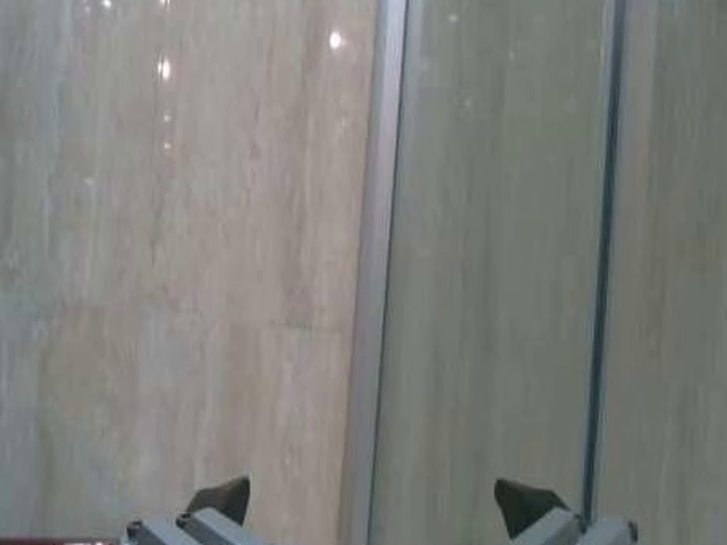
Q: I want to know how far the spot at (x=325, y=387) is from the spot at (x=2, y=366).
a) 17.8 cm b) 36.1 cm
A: b
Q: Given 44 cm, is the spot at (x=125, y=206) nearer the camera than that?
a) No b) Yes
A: a
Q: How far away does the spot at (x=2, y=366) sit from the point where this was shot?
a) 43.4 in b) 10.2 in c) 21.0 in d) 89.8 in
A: c
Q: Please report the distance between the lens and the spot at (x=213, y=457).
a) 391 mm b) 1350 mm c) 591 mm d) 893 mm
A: c
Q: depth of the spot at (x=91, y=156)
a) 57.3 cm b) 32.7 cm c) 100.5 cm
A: a
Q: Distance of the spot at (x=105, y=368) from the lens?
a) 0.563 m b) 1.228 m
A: a
